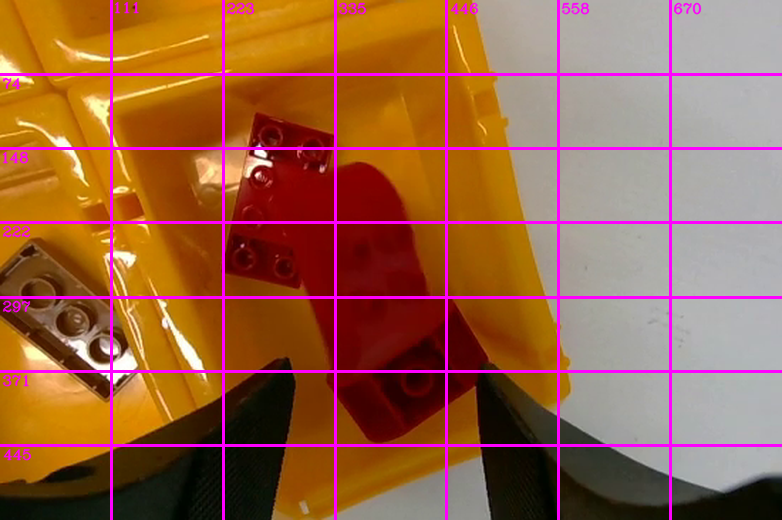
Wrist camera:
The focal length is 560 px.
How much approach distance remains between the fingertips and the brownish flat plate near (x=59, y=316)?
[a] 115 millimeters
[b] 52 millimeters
b
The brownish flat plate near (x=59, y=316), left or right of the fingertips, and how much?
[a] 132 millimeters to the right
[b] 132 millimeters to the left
b
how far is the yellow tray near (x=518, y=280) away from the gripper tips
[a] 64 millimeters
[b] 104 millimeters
a
